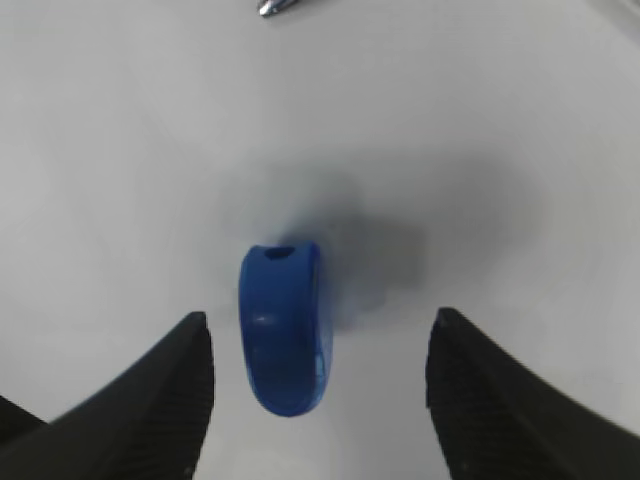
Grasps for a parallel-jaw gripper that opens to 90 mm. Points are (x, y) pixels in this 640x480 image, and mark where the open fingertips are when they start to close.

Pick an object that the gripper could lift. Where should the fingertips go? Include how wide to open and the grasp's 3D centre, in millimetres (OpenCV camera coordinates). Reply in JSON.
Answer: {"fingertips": [[221, 301], [367, 288]], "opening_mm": 43, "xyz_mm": [-8, 21, 141]}

